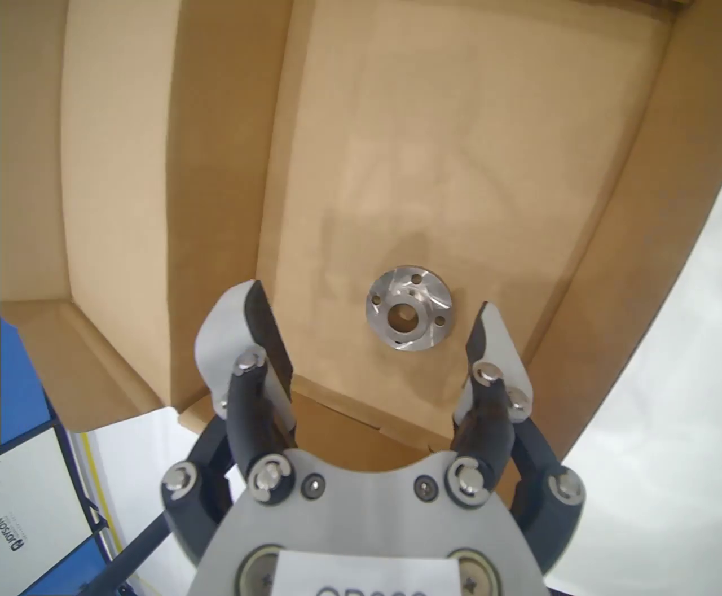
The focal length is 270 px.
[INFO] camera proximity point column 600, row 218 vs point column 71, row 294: point column 600, row 218
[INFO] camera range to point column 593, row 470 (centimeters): 16.8
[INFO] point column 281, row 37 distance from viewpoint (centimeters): 15.1
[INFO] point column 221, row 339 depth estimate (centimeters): 9.6
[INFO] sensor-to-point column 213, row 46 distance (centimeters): 12.5
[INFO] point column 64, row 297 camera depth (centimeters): 22.4
